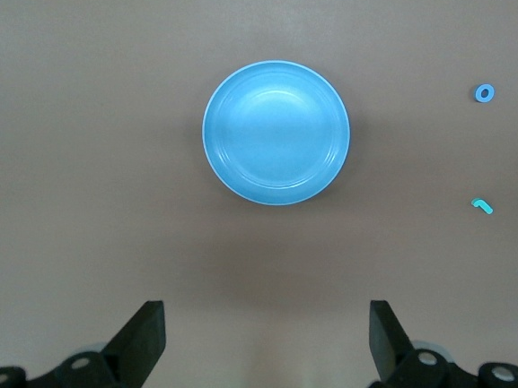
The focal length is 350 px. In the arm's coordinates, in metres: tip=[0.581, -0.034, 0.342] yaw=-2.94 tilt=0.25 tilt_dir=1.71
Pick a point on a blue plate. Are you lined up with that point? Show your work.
Blue plate: pixel (276, 123)
Spot straight below the gripper: (285, 139)
Offset right in the image: about -0.012 m
Offset up in the image: about 0.024 m
Image right, in the arm's axes = (cos(yaw), sin(yaw)) = (cos(-2.94), sin(-2.94)) = (-0.980, -0.200)
Image up, in the arm's axes = (-sin(yaw), cos(yaw)) = (0.200, -0.980)
Move = offset right * image right + offset up * image up = -0.012 * (-0.980, -0.200) + 0.024 * (0.200, -0.980) = (0.017, -0.021) m
Target = tip + move = (0.581, -0.034) + (0.017, -0.021) = (0.598, -0.055) m
Length of the move = sqrt(0.017^2 + (-0.021)^2) = 0.027 m
Lined up (within 0.02 m)? 0.027 >= 0.02, so no
